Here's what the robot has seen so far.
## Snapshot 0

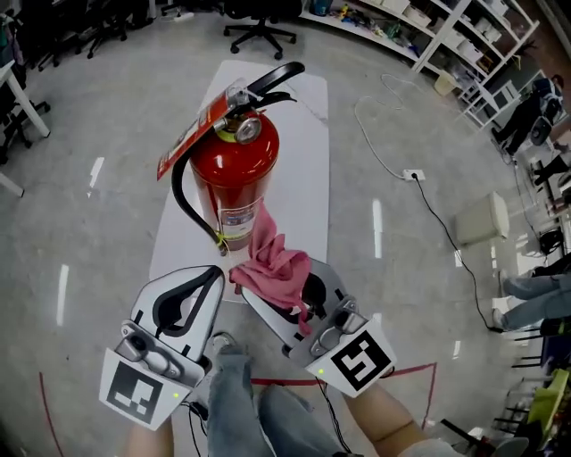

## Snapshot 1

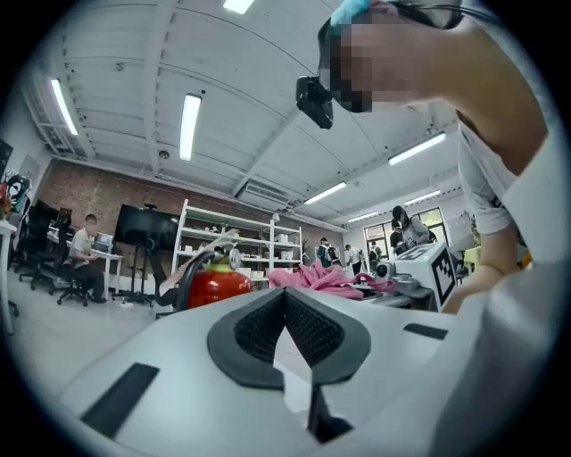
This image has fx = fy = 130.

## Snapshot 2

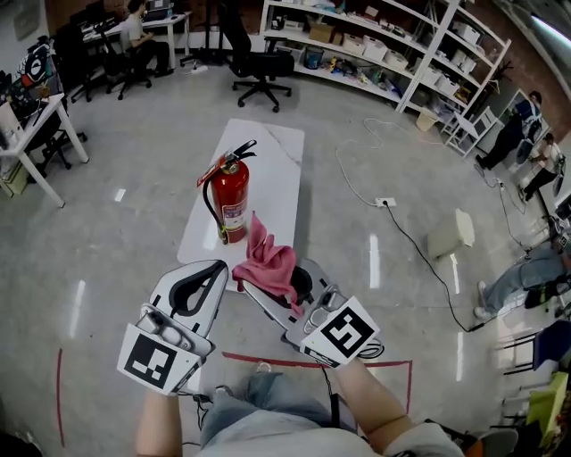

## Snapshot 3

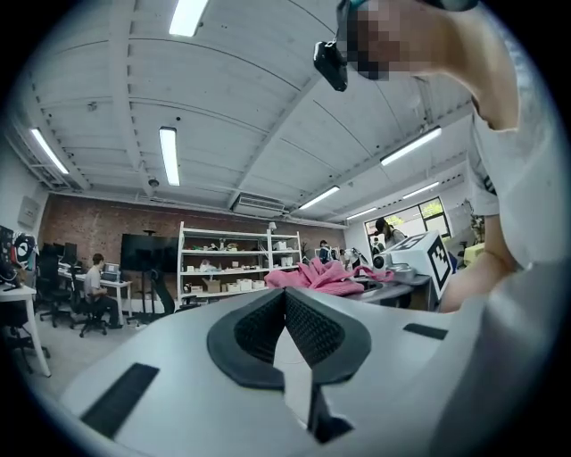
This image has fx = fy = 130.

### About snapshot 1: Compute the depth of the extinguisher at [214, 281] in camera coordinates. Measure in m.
About 0.19 m.

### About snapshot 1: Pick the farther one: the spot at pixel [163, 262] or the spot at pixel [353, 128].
The spot at pixel [163, 262].

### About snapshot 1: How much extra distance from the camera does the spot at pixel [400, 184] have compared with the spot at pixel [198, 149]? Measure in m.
About 1.00 m.

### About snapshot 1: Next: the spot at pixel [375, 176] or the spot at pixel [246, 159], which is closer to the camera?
The spot at pixel [246, 159].

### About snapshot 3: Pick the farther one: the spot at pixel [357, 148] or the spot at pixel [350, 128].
The spot at pixel [357, 148].

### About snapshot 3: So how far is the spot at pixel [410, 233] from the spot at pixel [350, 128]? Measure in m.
About 5.36 m.

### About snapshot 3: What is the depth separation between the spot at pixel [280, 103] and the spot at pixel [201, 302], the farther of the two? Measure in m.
About 0.81 m.

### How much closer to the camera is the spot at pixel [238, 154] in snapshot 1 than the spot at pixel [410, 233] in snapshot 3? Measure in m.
1.99 m.

